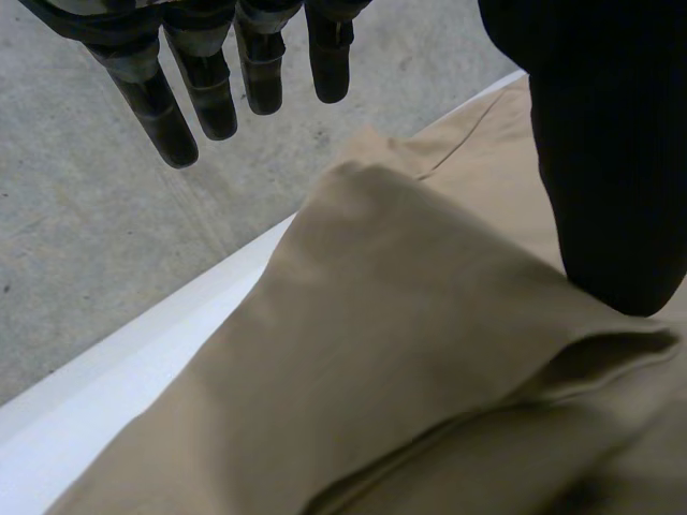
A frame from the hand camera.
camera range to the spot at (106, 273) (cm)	47.9
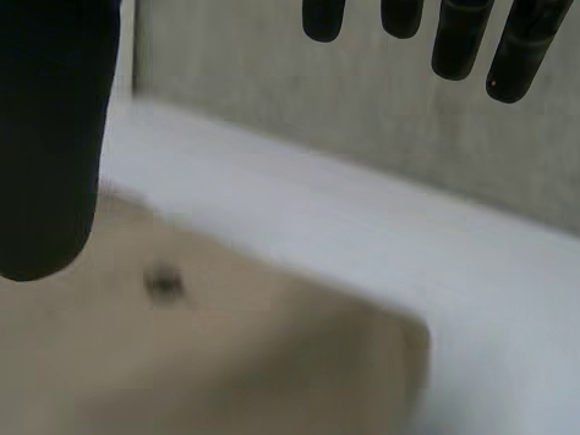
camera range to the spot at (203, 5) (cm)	78.0
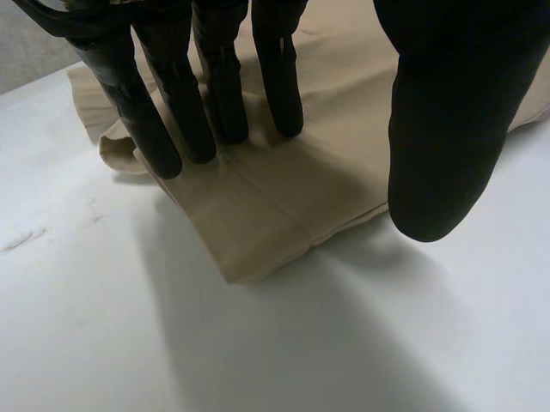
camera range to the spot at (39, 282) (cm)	17.3
